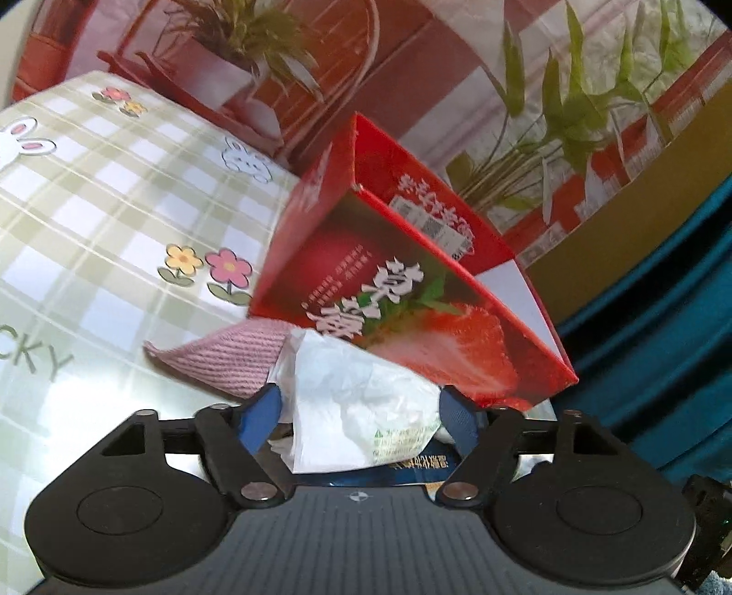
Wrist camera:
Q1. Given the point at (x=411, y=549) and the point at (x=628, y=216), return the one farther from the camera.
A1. the point at (x=628, y=216)

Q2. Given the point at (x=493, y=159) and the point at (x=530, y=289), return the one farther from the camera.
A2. the point at (x=493, y=159)

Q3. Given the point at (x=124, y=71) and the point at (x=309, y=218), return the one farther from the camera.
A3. the point at (x=124, y=71)

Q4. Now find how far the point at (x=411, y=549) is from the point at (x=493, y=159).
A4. ~576 millimetres

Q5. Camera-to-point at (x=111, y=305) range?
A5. ~154 millimetres

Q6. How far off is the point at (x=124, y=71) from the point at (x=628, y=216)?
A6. ~1014 millimetres

